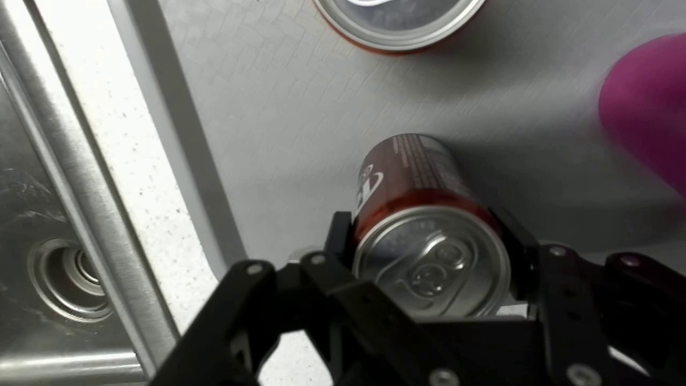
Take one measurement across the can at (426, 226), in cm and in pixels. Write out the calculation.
Physical size ≈ 4.9 cm
Edges: (353, 226), (496, 226)
Size in pixels = 496 - 353 = 143 px
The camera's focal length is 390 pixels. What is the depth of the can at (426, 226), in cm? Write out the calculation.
Depth = focal length * physical size / size in pixels = 390 * 4.9 / 143 = 13.4 cm
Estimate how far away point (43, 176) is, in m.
0.420
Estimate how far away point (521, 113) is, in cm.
21.1
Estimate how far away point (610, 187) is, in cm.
21.9
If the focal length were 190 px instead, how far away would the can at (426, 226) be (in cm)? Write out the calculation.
Depth = focal length * physical size / size in pixels = 190 * 4.9 / 143 = 6.5 cm
